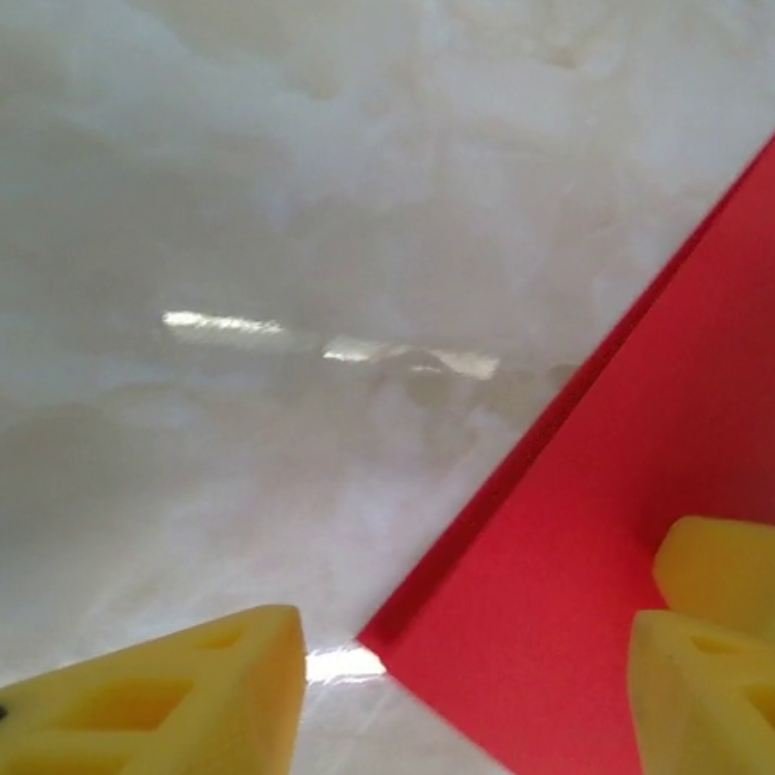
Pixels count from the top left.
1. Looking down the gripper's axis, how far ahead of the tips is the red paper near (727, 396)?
0.097 m
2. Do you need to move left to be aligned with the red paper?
no
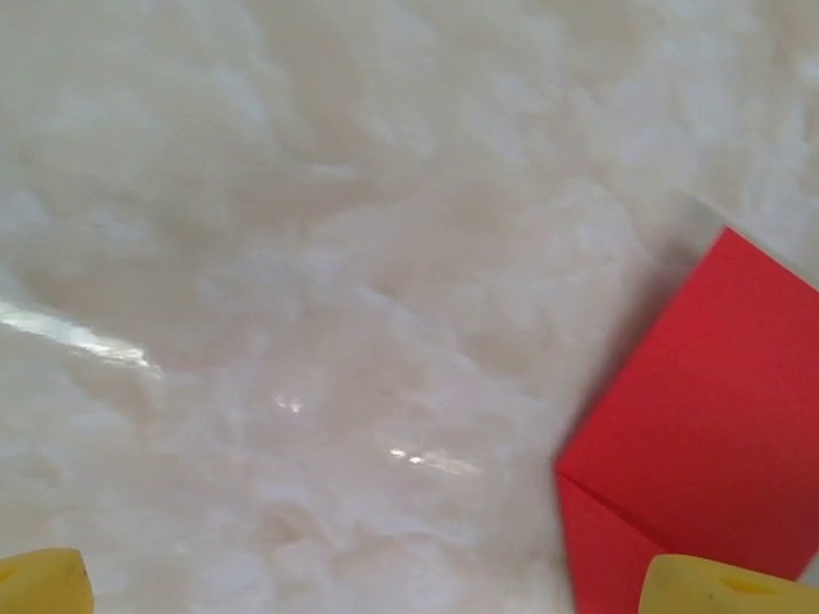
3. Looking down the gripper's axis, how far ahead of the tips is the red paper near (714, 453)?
0.104 m
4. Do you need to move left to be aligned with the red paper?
no
